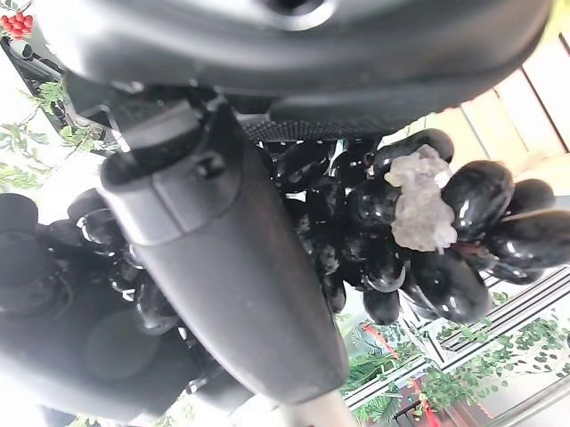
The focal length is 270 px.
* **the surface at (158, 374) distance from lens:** 114 mm.
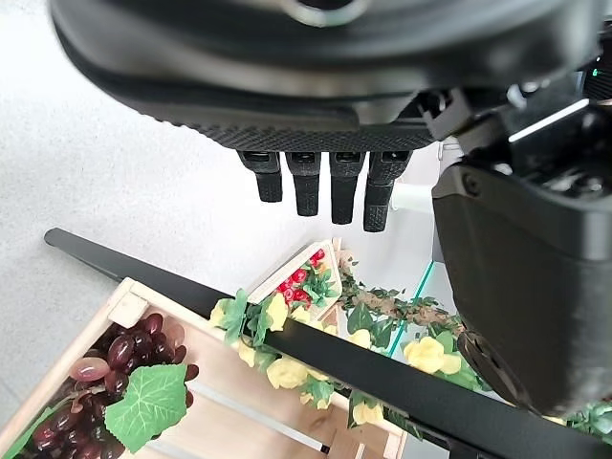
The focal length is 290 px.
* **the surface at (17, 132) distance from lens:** 468 mm.
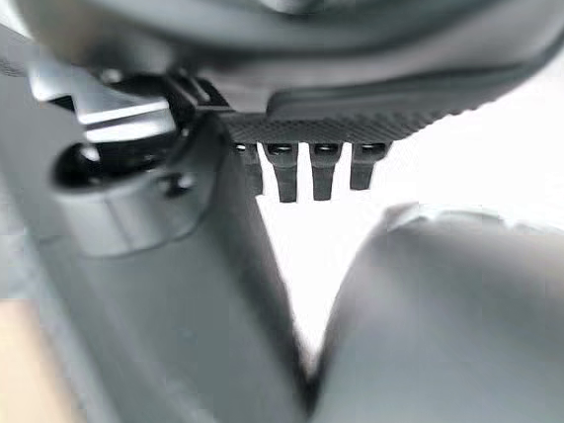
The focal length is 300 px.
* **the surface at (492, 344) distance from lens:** 67 mm.
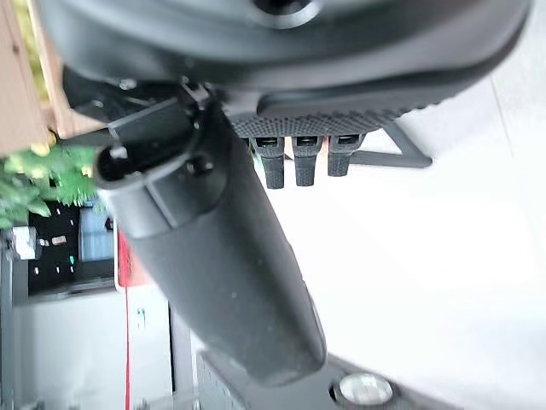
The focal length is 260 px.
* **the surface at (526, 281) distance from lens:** 502 mm.
